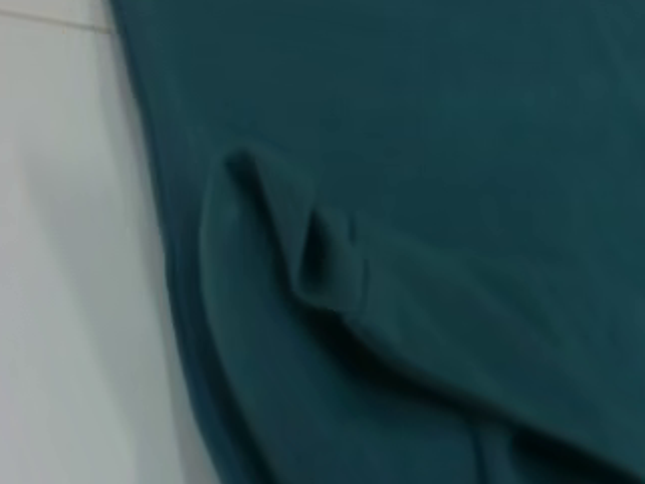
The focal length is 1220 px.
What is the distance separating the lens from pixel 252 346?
0.28 meters

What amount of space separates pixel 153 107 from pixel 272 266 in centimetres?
5.8

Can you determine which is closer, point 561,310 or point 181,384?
point 181,384

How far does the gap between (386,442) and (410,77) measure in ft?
0.46

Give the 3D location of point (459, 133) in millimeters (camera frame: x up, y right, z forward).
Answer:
(33, 41, 369)

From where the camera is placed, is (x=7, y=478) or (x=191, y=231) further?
(x=191, y=231)

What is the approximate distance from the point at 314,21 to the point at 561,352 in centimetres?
13.0

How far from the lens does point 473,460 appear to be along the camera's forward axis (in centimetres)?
28.3

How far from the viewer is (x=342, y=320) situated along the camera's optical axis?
29.7 centimetres

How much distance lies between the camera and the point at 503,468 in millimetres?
284

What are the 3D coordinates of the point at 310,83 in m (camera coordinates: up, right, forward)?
(0.046, -0.003, 0.358)

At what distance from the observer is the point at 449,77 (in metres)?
0.39

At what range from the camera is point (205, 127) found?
1.077 ft

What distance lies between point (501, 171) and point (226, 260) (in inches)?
4.18

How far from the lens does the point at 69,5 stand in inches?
13.50

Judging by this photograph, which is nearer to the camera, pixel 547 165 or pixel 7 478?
pixel 7 478

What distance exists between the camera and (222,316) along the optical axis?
0.934ft

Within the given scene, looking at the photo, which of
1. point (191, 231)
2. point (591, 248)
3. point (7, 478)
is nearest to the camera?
point (7, 478)

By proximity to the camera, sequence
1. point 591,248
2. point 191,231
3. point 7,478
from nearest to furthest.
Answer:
point 7,478
point 191,231
point 591,248

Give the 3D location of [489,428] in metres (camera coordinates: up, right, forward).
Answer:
(-0.045, 0.040, 0.291)

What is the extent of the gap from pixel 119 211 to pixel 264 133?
5.3 centimetres

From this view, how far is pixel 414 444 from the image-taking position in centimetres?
28.0

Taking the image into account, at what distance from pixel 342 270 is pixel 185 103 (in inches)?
2.58
